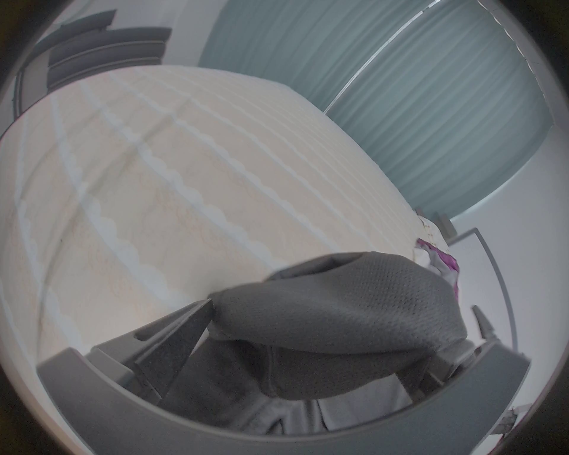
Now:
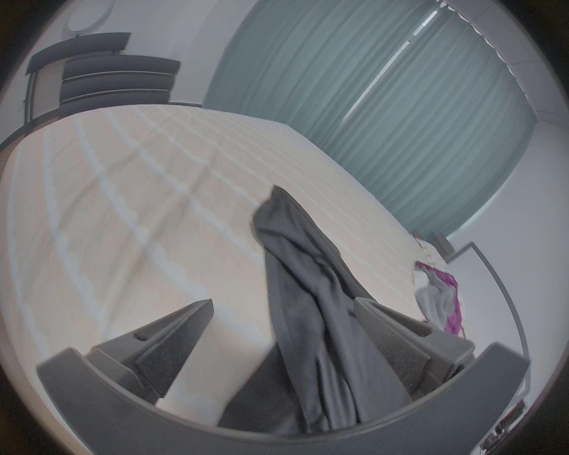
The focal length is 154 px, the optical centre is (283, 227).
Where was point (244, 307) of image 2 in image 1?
[179, 275]
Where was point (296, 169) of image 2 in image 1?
[287, 123]
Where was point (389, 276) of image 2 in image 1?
[388, 251]
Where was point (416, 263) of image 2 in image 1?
[418, 240]
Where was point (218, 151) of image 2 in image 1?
[190, 101]
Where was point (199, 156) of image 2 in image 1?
[165, 106]
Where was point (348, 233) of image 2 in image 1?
[343, 197]
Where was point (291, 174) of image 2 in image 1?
[279, 127]
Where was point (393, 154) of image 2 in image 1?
[402, 124]
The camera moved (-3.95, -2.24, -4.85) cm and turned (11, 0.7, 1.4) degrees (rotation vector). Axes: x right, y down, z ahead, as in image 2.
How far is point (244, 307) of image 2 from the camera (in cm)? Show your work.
Match in image 1: (179, 275)
Lens distortion: too large to triangulate
Depth by eye ~ 13.6 cm
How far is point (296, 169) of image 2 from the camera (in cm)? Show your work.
Match in image 1: (287, 123)
Lens distortion: too large to triangulate
Depth by eye ~ 45.6 cm
